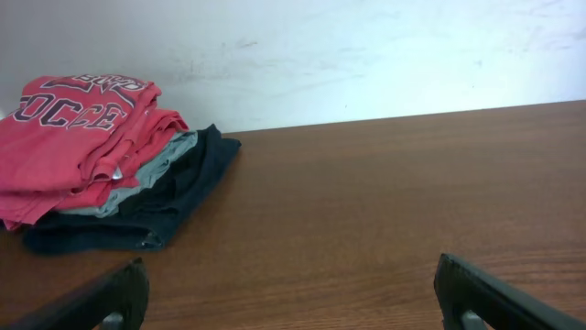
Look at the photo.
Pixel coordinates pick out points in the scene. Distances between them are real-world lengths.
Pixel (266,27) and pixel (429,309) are 0.49 m apart.
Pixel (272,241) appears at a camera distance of 0.34 m.
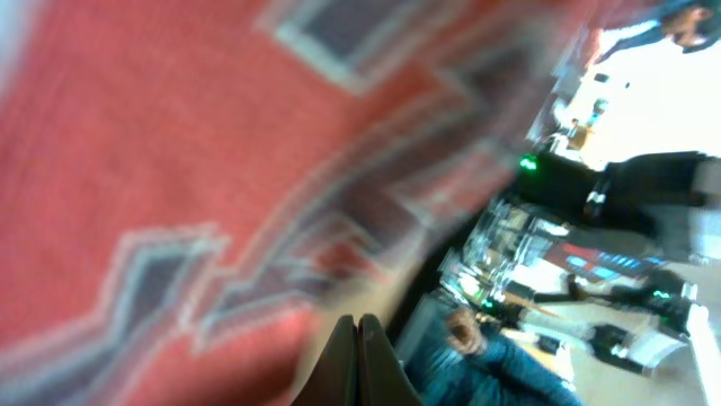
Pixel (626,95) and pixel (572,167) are 3.03 m apart.
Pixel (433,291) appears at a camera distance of 0.32 m.
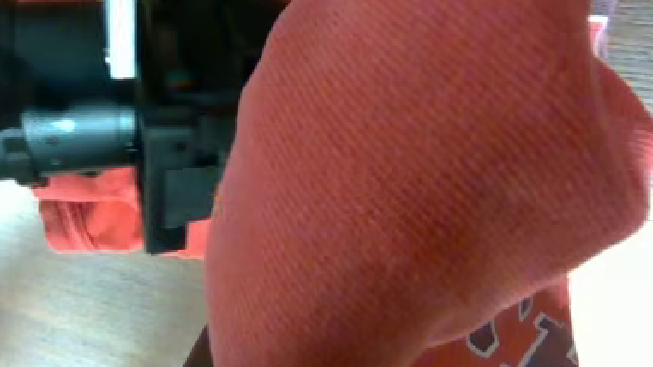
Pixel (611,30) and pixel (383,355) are 0.19 m apart.
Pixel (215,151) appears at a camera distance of 0.15 m.
